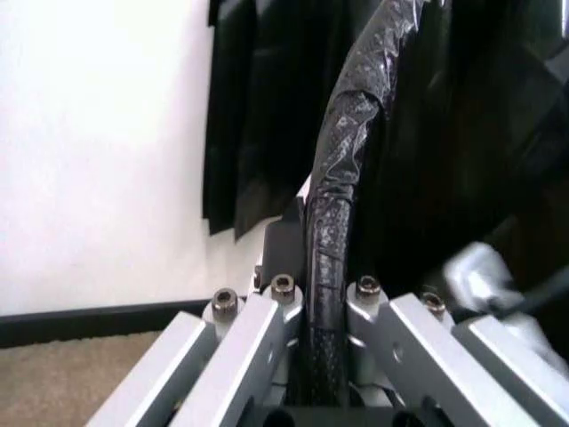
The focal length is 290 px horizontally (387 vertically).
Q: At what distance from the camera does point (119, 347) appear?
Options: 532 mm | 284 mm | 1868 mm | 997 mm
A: 532 mm
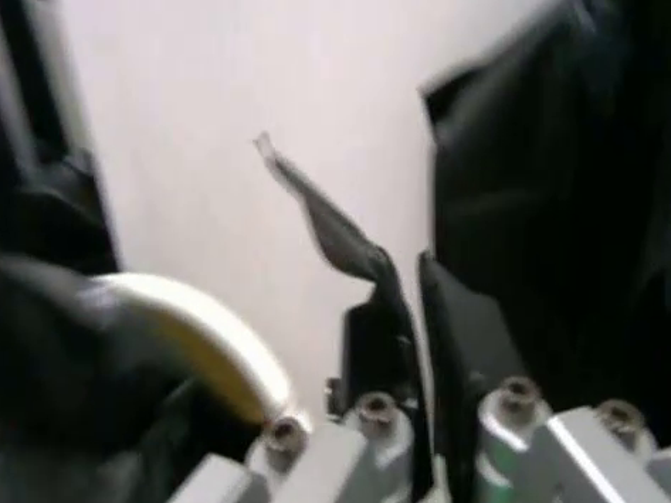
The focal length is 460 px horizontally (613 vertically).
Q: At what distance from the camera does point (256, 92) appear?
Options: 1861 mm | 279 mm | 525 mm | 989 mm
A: 525 mm
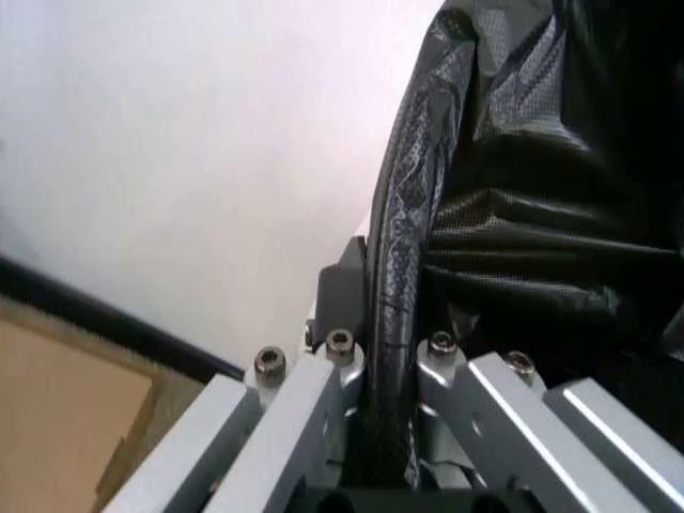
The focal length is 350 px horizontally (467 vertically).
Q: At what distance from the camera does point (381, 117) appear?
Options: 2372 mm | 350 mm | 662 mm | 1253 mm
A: 350 mm
